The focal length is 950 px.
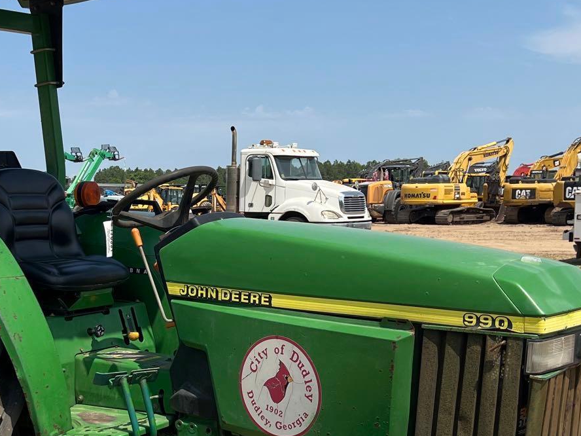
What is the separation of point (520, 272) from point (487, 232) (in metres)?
25.2

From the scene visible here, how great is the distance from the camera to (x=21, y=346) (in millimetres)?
3332

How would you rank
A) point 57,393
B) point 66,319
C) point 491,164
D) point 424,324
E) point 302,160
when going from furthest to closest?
point 491,164 > point 302,160 > point 66,319 > point 57,393 > point 424,324

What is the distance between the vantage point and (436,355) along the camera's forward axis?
9.40 feet

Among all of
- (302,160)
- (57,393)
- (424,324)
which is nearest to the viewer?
(424,324)

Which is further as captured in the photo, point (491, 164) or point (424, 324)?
point (491, 164)

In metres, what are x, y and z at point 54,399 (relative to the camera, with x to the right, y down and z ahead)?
(-0.86, 0.66, 3.37)

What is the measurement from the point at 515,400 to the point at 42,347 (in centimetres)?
168

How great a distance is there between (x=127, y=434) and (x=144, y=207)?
1312mm

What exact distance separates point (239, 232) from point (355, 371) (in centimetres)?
66

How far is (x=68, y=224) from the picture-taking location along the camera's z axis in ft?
14.6

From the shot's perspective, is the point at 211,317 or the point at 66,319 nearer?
the point at 211,317

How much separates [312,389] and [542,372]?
68 cm

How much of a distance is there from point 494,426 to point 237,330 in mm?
873

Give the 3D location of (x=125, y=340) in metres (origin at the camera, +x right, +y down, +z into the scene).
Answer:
(-0.72, 0.54, 4.13)

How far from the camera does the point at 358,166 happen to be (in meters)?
74.6

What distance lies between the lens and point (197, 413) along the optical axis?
3281 millimetres

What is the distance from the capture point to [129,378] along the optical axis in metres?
3.58

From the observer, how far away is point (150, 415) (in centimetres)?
344

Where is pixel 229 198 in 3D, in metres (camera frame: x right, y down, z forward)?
(-0.46, -0.14, 7.18)

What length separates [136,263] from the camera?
4.40 meters

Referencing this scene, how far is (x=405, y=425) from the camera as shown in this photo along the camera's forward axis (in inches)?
112

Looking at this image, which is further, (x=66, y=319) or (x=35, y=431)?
(x=66, y=319)
